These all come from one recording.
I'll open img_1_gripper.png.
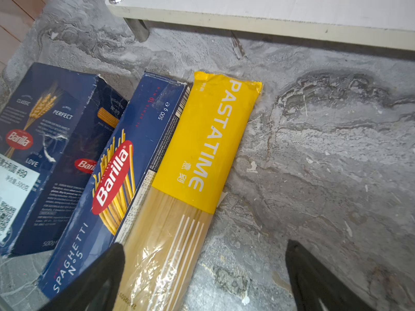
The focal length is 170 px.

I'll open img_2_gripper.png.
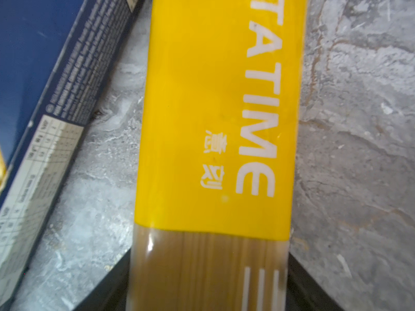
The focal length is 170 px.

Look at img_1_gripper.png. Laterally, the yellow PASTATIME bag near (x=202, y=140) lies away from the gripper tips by 0.4 cm to the left.
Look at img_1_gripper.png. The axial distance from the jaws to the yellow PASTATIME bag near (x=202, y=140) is 11.9 cm.
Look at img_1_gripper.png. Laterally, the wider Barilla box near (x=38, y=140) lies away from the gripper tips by 18.9 cm to the left.
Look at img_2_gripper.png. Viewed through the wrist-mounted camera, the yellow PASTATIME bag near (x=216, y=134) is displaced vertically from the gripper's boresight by 6.4 cm up.
